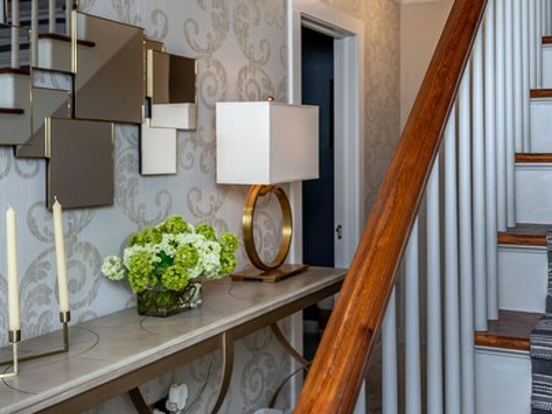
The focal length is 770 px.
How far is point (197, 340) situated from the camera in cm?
219

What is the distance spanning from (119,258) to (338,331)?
5.12ft

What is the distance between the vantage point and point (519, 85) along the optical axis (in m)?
2.06

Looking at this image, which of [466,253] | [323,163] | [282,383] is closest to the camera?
[466,253]

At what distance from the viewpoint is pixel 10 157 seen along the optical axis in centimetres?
209

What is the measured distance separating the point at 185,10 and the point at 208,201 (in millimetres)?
733

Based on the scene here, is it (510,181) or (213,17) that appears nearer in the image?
(510,181)

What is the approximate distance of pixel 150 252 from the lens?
2.32 m

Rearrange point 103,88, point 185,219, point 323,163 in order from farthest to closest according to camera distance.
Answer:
1. point 323,163
2. point 185,219
3. point 103,88

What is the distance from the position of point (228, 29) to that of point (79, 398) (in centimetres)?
184

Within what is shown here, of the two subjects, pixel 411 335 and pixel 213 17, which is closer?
pixel 411 335

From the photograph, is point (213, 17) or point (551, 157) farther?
point (213, 17)

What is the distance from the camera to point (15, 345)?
1.77 m

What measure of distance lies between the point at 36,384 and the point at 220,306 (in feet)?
2.87

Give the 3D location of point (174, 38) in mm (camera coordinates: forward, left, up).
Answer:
(2796, 370, 610)

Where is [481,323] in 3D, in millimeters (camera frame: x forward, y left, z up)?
(1677, -451, -255)

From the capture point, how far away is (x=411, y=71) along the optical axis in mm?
5325

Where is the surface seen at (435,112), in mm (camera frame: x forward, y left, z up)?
(1333, -277, 164)

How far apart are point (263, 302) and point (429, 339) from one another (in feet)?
4.05

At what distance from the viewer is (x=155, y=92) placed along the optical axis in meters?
2.63

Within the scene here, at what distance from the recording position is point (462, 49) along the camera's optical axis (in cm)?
147

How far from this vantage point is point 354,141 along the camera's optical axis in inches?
177

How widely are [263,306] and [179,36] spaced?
41.3 inches
